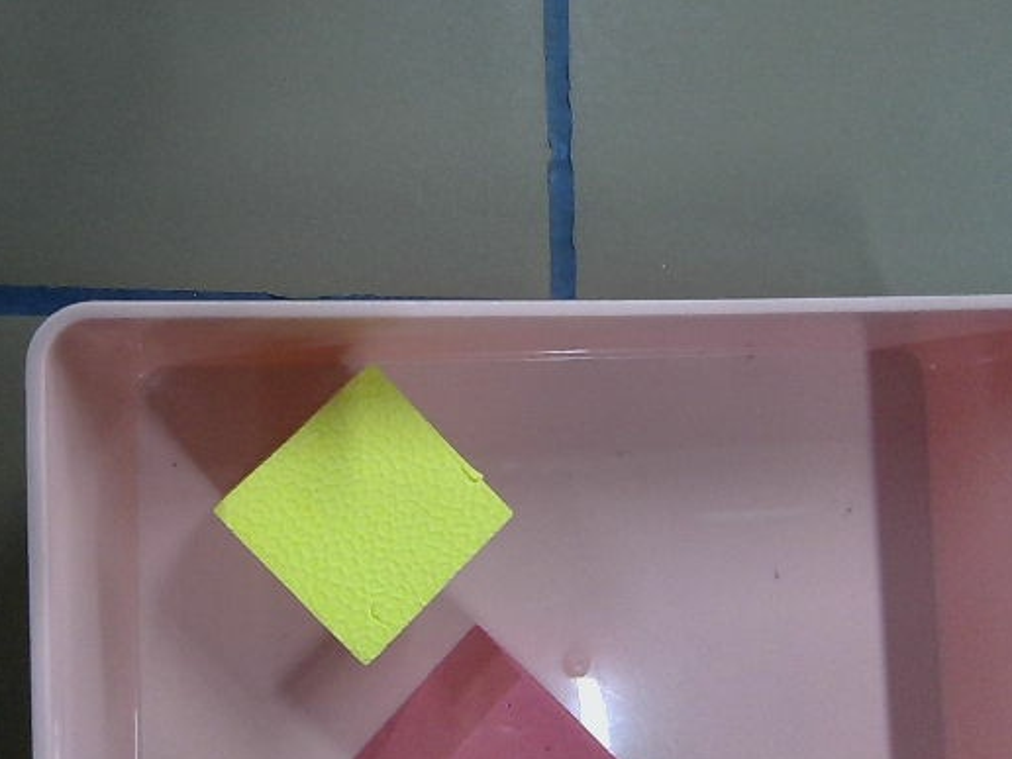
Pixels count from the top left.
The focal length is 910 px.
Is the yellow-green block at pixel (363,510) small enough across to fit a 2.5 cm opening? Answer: nope
